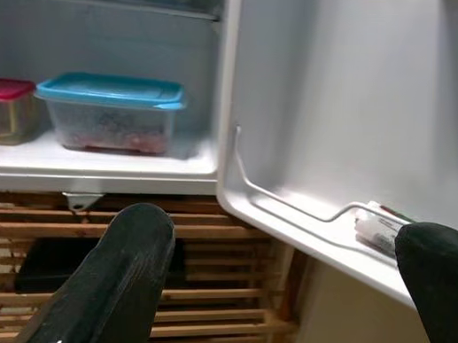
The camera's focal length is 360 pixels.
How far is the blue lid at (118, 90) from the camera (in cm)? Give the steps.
Physical size ≈ 17.9 cm
Endpoints: (41, 83), (183, 97)
Apparent size = √((183 − 41)² + (97 − 83)²) = 143 px
Distance = focal length × physical size / apparent size = 360 × 17.9 / 143 = 45.1 cm
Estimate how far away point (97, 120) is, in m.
0.462
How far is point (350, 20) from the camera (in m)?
0.284
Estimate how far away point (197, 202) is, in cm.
47.1
